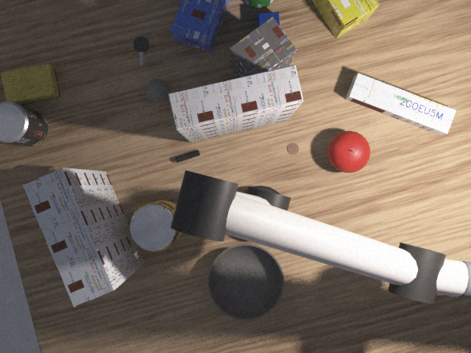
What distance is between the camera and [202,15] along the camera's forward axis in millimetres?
1112

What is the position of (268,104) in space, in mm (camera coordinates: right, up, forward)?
(44, 97, 890)

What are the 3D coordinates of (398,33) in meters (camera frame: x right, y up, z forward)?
(0.292, 0.256, 1.181)

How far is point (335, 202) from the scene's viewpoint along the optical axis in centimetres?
117.8

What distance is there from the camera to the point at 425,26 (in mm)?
1181

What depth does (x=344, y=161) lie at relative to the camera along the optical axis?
1.116 m

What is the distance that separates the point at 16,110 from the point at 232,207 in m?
0.436

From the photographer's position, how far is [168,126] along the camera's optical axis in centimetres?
117.9

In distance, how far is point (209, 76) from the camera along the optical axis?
1.180m

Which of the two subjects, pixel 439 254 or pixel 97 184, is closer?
pixel 439 254

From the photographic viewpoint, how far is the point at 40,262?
1.176 metres

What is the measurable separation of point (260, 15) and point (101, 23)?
28.6 cm

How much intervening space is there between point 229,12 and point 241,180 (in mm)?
301

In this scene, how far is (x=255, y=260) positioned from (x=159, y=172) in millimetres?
232

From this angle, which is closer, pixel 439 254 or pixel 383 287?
pixel 439 254

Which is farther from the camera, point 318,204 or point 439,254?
point 318,204

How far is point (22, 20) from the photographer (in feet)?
3.874

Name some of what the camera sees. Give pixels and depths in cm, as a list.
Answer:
- can (21, 125): 105.7 cm
